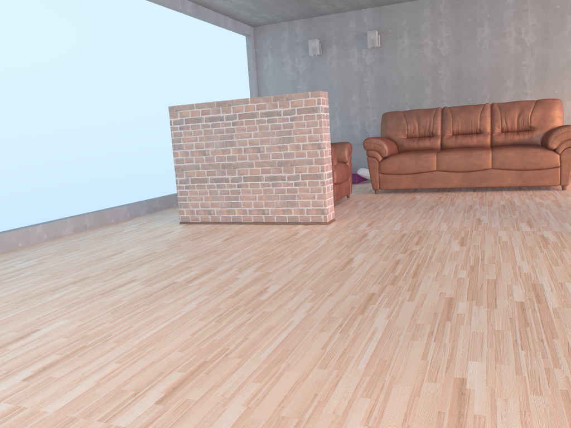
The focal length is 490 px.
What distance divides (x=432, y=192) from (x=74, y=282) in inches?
159

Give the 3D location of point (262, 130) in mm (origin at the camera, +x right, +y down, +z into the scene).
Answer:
(-190, -690, 4066)

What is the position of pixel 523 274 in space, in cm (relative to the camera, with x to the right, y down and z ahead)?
(113, 29, 234)

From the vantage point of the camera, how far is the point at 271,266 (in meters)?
2.80

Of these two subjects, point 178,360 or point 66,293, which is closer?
point 178,360

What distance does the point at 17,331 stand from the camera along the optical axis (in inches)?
80.2

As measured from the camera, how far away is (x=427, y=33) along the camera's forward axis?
685 cm

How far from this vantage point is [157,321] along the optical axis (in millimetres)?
2045

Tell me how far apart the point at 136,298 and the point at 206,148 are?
2.15 metres

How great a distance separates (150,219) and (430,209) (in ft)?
8.77

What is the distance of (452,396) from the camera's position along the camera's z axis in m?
1.32

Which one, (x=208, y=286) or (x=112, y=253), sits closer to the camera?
(x=208, y=286)

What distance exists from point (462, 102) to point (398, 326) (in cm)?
575

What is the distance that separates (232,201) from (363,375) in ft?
9.69

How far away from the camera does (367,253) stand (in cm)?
294

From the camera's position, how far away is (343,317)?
1.94m

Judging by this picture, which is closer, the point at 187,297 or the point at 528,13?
the point at 187,297

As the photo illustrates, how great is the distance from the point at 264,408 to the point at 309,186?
2.78 m

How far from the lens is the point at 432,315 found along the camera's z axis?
1909 millimetres

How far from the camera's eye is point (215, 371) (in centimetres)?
156

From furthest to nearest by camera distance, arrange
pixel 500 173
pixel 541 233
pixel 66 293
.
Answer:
1. pixel 500 173
2. pixel 541 233
3. pixel 66 293

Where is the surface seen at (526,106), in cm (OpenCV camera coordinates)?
(278, -124, 570)

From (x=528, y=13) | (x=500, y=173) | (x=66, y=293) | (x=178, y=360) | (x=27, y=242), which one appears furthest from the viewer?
(x=528, y=13)
